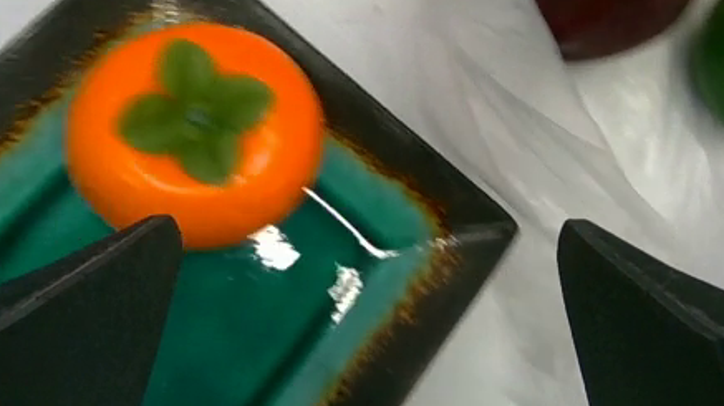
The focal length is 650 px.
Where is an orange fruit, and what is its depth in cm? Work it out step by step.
Pixel: (196, 156)
Opposite edges: (74, 98), (319, 169)
Apparent span = sqrt((319 - 74)**2 + (169 - 98)**2) = 255 px
True span ~ 8.6 cm
Distance from the camera = focal length * true span / apparent span = 650 * 8.6 / 255 = 21.9 cm
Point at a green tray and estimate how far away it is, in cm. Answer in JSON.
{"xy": [285, 365], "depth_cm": 26.3}
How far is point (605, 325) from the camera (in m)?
0.118
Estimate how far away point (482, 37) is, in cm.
32.7
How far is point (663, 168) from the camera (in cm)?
34.8
